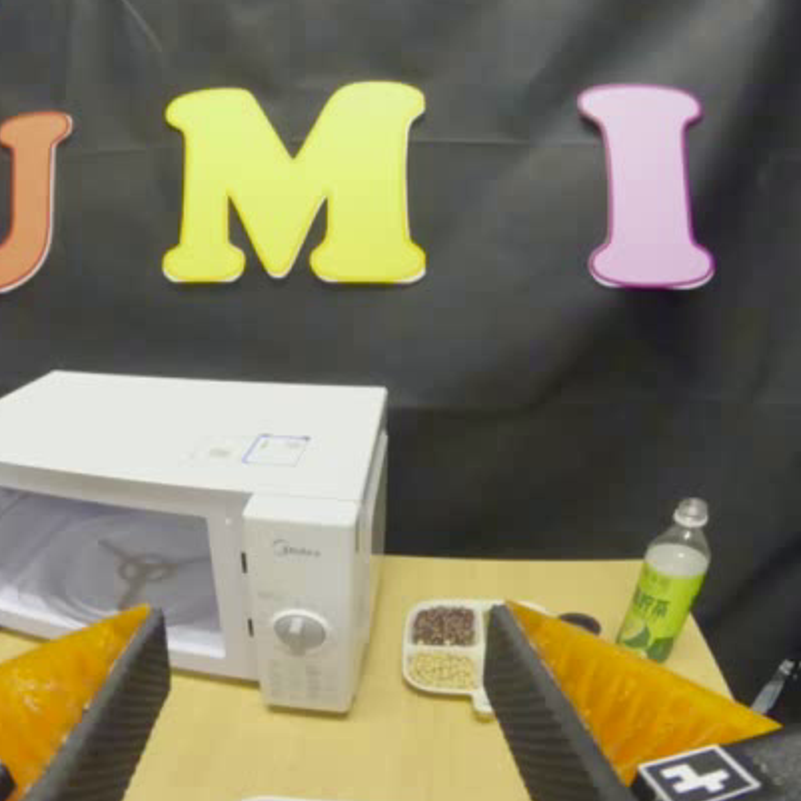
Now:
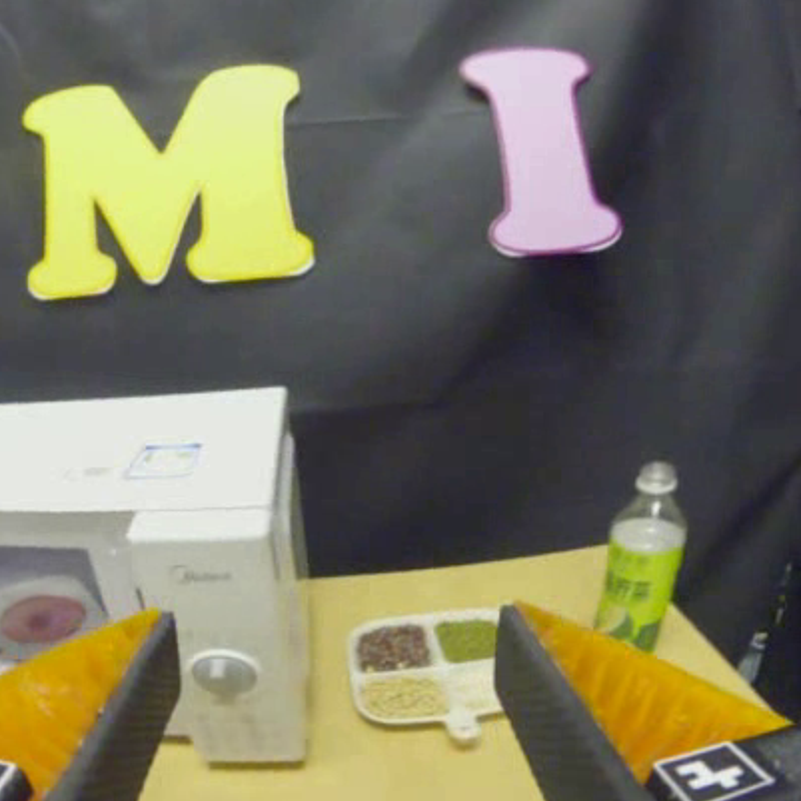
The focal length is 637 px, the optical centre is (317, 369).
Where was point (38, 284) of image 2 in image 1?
[172, 268]
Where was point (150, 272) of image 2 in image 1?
[276, 267]
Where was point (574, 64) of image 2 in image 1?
[687, 105]
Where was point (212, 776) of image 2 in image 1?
[268, 718]
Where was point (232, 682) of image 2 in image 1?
[305, 637]
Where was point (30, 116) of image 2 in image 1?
[172, 112]
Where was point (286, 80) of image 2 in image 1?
[413, 99]
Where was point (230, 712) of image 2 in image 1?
[298, 663]
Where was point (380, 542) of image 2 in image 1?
[452, 531]
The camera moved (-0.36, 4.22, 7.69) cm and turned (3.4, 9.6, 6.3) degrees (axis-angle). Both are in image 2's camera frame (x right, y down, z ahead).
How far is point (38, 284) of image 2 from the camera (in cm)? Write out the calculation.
Match in image 1: (172, 268)
Lens distortion: too large to triangulate
Estimated depth ≈ 68.9 cm
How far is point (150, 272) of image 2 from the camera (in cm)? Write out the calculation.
Match in image 1: (276, 267)
Lens distortion: too large to triangulate
Estimated depth ≈ 72.5 cm
